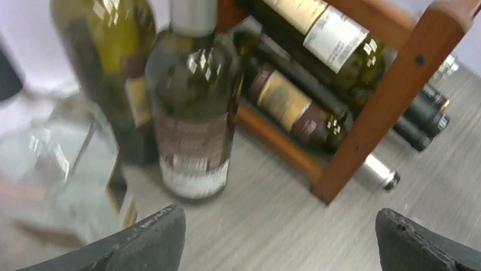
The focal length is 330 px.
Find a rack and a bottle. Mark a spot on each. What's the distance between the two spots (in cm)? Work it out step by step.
Rack: pixel (424, 38), depth: about 22.0 cm
Bottle: pixel (193, 70), depth: about 22.0 cm
Difference across the image: about 15.6 cm
Depth difference = 22.0 - 22.0 = 0.0 cm
Total distance = sqrt(difference across the image^2 + depth difference^2) = sqrt(15.6^2 + 0.0^2) = 15.6 cm
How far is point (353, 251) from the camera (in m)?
0.400
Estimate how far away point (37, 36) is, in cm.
37.4
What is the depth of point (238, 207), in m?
0.396
